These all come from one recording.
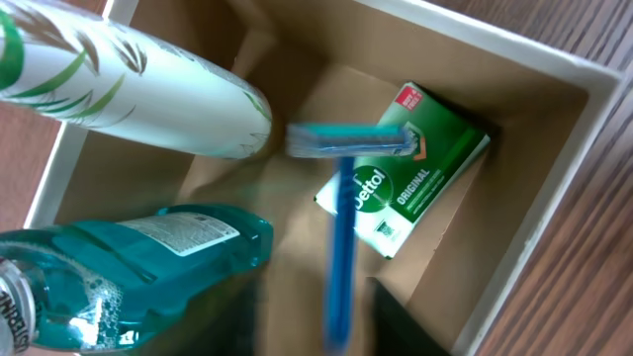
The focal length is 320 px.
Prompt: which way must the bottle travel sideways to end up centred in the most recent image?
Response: Right

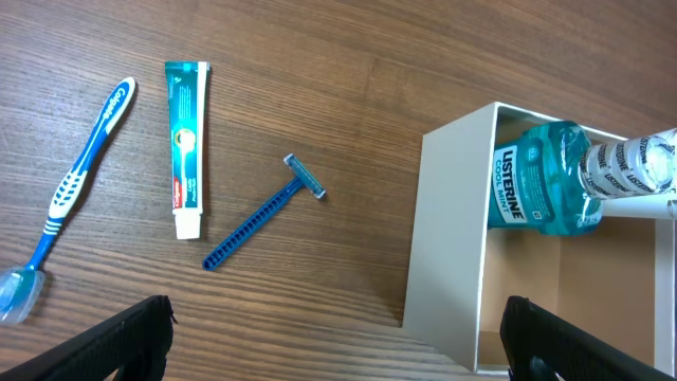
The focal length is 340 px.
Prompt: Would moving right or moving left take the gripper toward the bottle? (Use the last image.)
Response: Right

